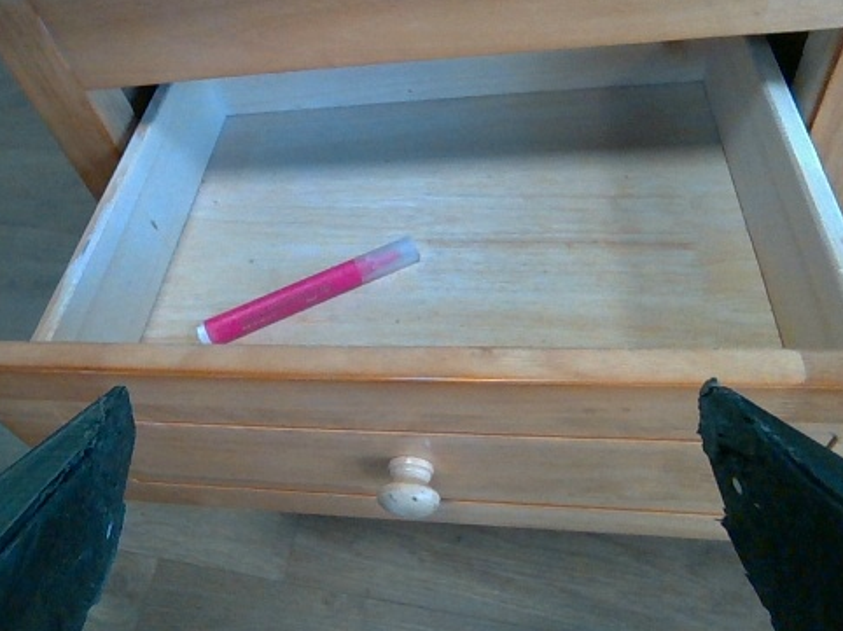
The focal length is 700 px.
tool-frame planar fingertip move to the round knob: right 0.015 m; down 0.147 m
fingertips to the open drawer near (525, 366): 0.136 m
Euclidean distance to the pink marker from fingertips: 0.292 m
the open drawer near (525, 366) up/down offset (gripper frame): down 0.076 m
